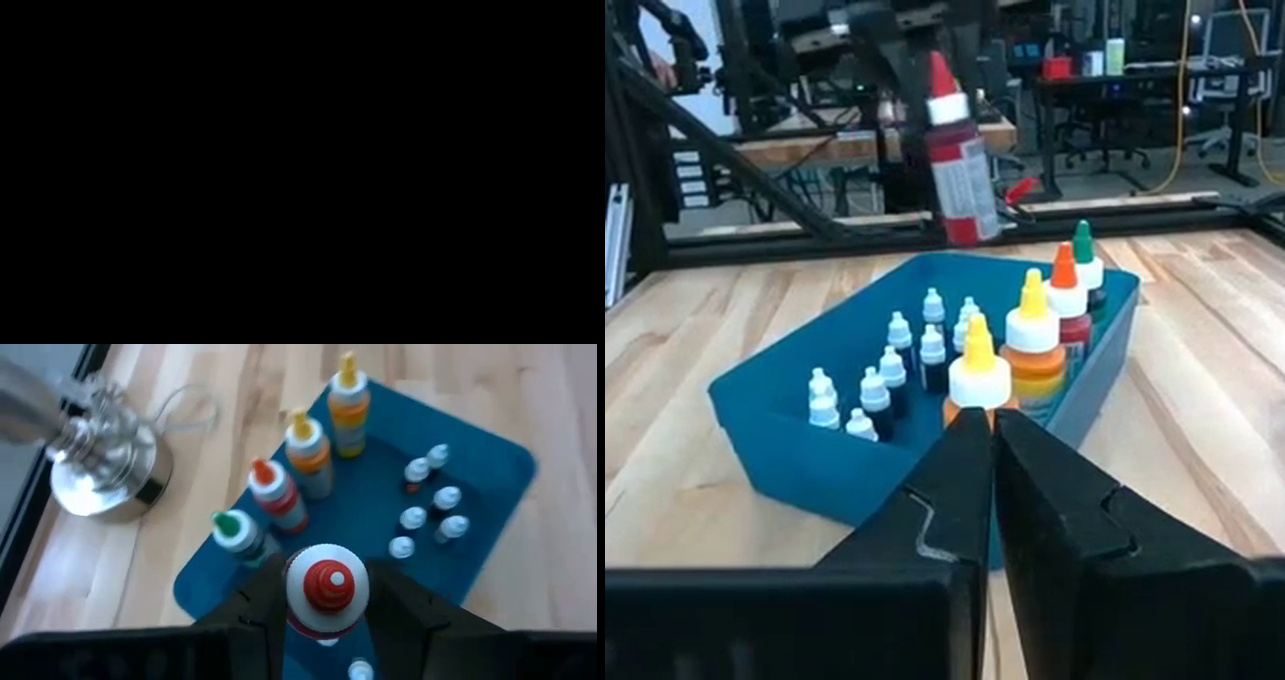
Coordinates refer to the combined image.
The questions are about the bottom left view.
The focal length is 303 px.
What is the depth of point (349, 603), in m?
0.090
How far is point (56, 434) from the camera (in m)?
0.261
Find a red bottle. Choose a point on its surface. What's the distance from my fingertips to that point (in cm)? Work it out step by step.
Where the fingertips would meet: pixel (329, 567), depth ≈ 11.0 cm
Red bottle: pixel (326, 595), depth ≈ 8.6 cm
Forward = object depth - fingertip depth = 8.6 - 11.0 = -2.4 cm
Right of the fingertips ≈ -0.3 cm
Down from the fingertips ≈ 0.4 cm
Distance = sqrt(forward^2 + right^2 + down^2) = sqrt((-2.4)^2 + (-0.3)^2 + 0.4^2) = 2.5 cm
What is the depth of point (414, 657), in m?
0.068
